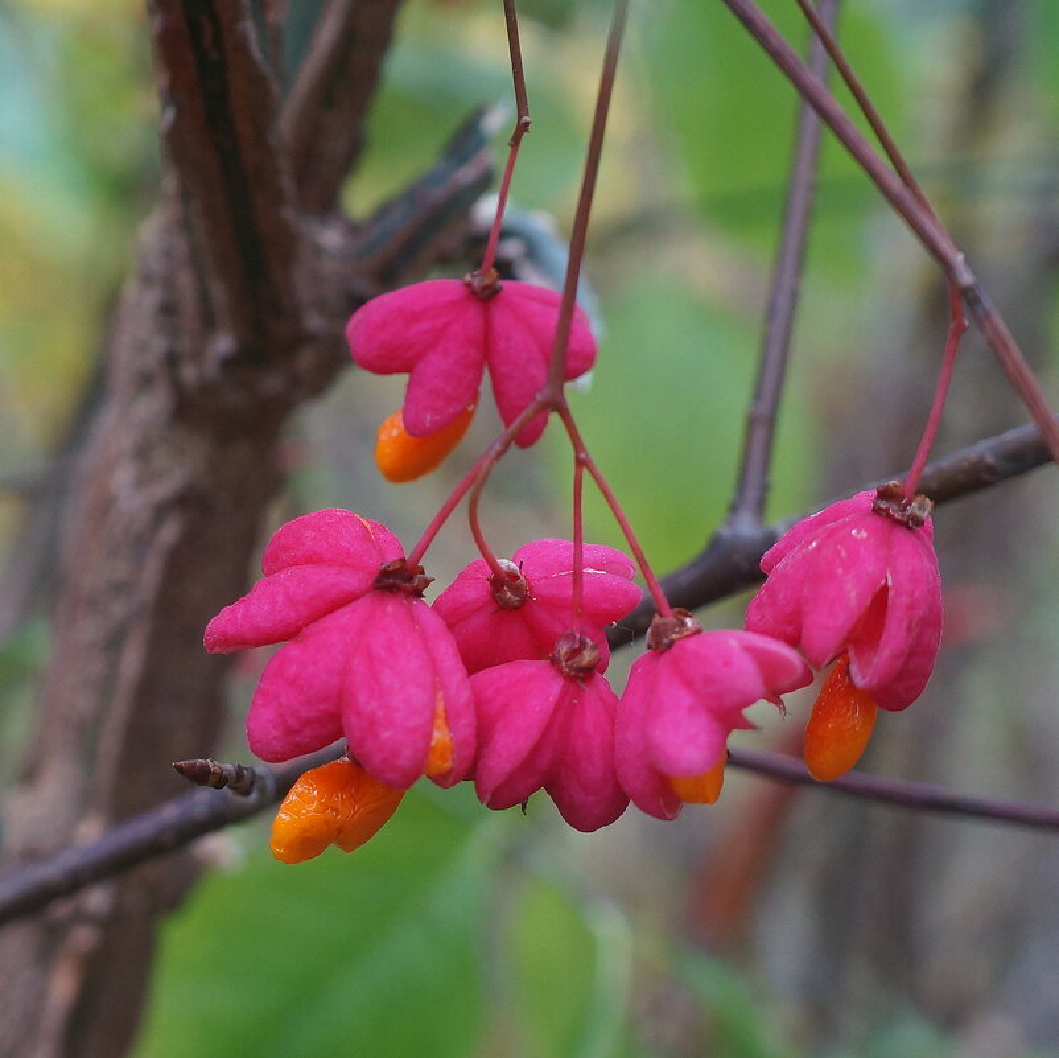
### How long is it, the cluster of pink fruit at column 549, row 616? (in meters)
0.039

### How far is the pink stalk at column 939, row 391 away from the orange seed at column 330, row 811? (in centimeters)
4.0

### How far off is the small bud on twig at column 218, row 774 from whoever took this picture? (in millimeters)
99

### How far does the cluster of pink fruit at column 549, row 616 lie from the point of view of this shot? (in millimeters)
110

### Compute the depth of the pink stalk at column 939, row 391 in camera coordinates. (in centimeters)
10.3

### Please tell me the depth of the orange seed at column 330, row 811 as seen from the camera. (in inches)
4.1

